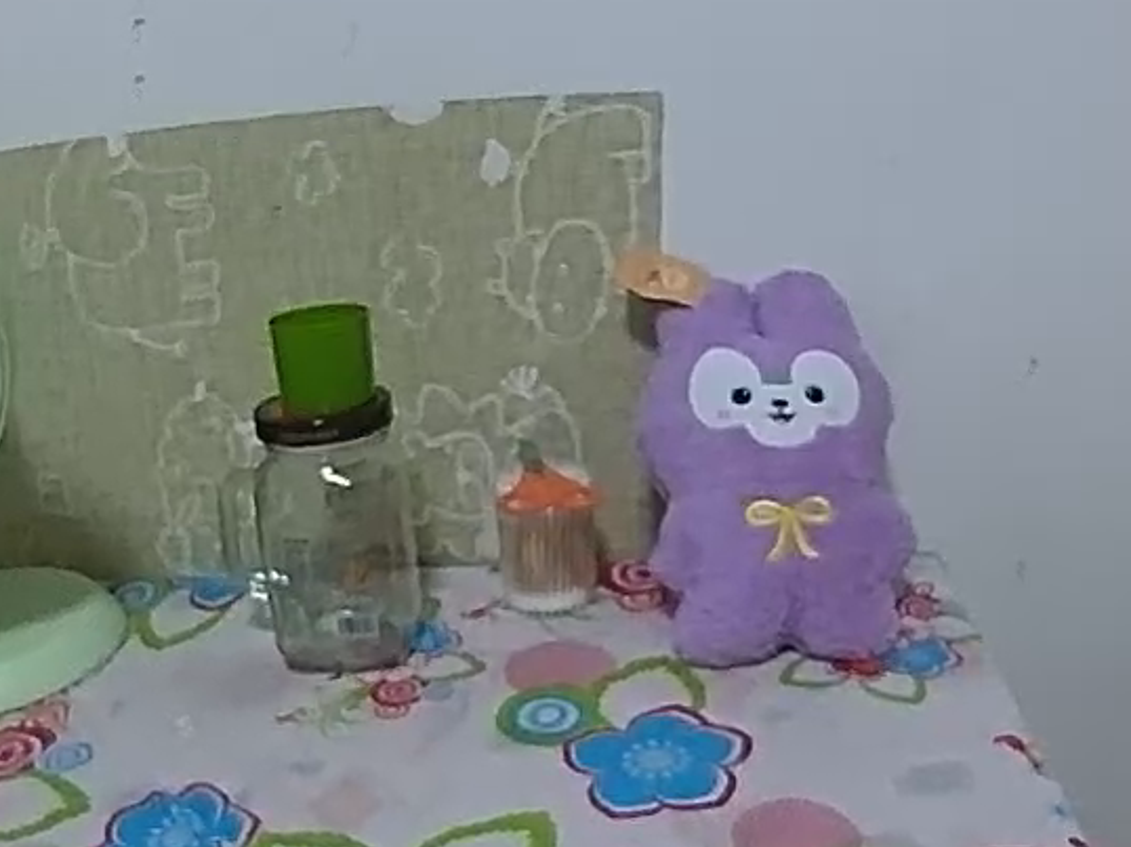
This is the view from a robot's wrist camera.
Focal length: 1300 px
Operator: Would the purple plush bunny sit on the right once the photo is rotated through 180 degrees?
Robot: no
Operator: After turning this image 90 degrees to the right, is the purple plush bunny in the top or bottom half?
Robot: bottom
